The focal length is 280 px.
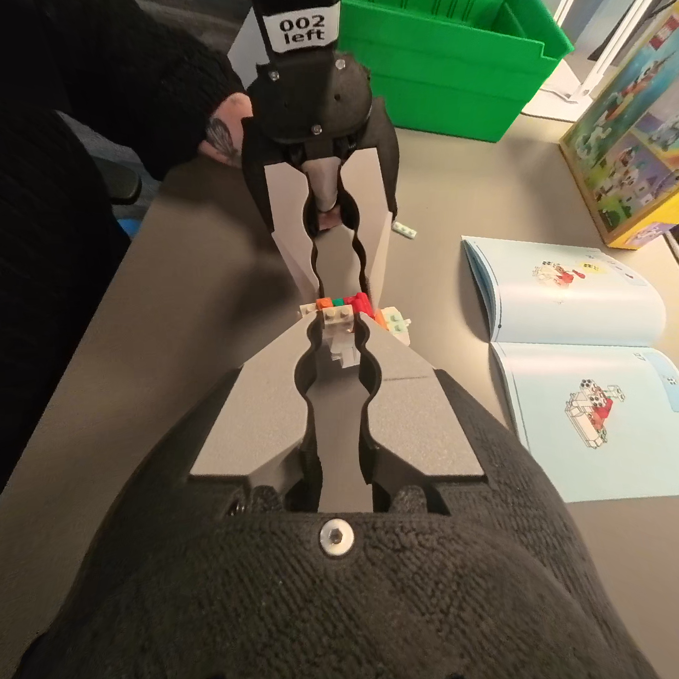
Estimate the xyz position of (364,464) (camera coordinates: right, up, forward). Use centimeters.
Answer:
(0.7, -3.6, 8.1)

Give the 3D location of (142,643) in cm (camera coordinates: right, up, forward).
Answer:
(-2.7, -4.2, 3.9)

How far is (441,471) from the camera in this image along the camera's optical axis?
0.212 feet

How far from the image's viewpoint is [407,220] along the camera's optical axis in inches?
12.24

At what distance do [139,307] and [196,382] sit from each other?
0.080 meters

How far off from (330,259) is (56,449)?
0.244 m

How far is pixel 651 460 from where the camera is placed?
0.765ft

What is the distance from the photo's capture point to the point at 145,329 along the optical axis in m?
0.220

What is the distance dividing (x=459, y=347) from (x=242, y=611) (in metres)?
0.246

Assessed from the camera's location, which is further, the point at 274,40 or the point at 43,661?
the point at 274,40

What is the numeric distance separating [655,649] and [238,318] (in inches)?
14.17

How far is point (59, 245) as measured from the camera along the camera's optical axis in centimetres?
20.5

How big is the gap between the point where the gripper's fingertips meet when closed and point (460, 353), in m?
0.148

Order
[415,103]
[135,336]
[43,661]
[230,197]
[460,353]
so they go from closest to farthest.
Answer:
[43,661], [135,336], [460,353], [230,197], [415,103]

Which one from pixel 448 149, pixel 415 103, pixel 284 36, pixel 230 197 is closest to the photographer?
pixel 284 36

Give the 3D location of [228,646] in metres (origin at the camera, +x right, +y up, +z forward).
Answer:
(-0.015, -0.042, 0.039)

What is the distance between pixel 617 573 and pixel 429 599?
0.265 metres

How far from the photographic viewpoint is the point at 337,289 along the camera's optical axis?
261 millimetres

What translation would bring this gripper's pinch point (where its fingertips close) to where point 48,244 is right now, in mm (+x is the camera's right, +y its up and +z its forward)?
(-201, 52, 44)

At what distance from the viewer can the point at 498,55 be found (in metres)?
0.307

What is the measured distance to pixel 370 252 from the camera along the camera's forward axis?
0.593ft

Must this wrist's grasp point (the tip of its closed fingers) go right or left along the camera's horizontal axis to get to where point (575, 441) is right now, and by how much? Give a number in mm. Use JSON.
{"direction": "right", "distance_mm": 191}

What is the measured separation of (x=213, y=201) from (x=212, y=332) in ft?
0.483

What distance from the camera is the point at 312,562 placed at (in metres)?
0.047

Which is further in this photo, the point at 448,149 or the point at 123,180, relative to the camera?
the point at 123,180

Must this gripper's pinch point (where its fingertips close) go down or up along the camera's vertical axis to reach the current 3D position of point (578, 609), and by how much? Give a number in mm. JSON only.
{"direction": "down", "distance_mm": 56}

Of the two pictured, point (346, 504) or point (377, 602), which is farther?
point (346, 504)
